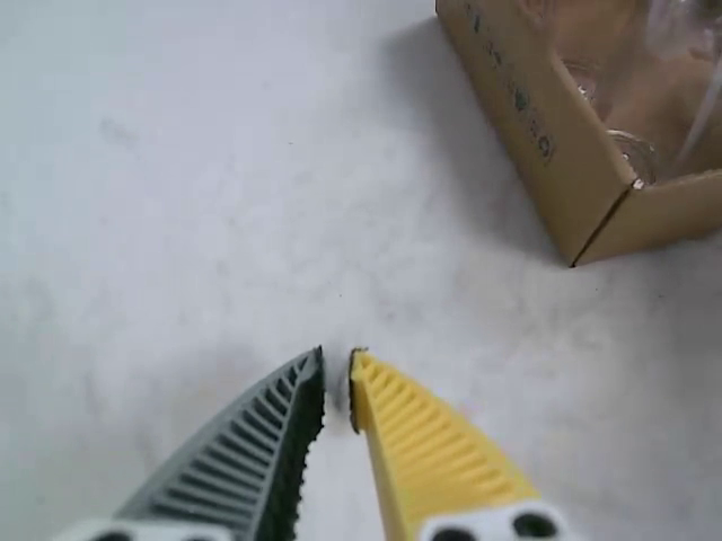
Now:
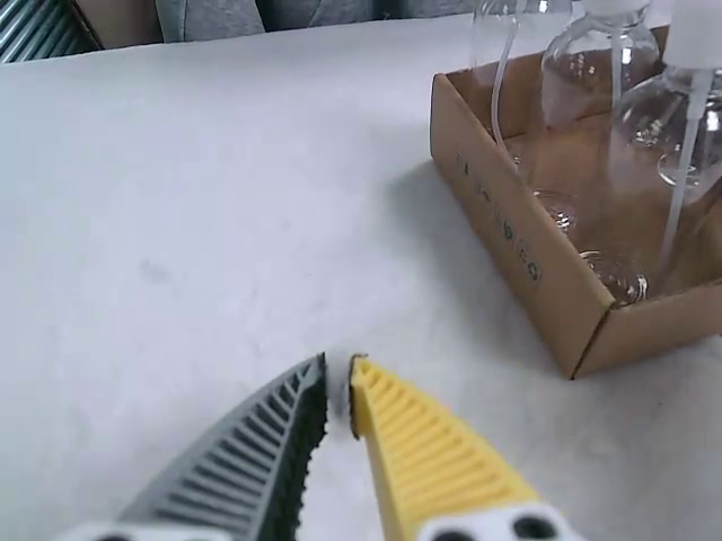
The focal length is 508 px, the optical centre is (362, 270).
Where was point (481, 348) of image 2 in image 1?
[476, 232]
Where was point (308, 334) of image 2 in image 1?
[288, 209]
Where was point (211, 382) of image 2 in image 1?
[181, 257]
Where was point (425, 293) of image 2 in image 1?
[420, 170]
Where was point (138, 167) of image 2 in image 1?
[93, 8]
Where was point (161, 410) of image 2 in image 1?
[127, 284]
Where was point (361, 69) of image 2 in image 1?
out of view
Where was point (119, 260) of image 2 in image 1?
[73, 117]
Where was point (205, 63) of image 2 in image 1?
out of view
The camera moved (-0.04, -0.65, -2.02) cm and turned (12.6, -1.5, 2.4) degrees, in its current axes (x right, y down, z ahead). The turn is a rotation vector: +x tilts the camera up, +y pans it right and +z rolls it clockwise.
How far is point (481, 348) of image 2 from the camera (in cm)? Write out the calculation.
In image 1: (476, 232)
Lens distortion: small
Without the rotation = (476, 232) rotated by (-12.6, 1.5, -2.4) degrees = (492, 339)
Parallax in x = 492 - 481 = 11 px
Pixels from centre = 492 - 362 = 130 px
Depth = (focal length * move right - pixels from centre * move ahead) / parallax = (508 * (-0.04) - 130 * (-2.02)) / 11 = (-20.32 - (-262.6)) / 11 = 242.28 / 11 = 22.0 cm
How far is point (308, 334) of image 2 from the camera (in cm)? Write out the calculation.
In image 1: (288, 209)
Lens distortion: small
Without the rotation = (288, 209) rotated by (-12.6, 1.5, -2.4) degrees = (302, 324)
Parallax in y = 324 - 334 = -10 px
Pixels from centre = 324 - 270 = 54 px
Depth = (focal length * move down - pixels from centre * move ahead) / parallax = (508 * (-0.65) - 54 * (-2.02)) / (-10) = (-330.2 - (-109.08)) / (-10) = -221.12 / (-10) = 22.1 cm
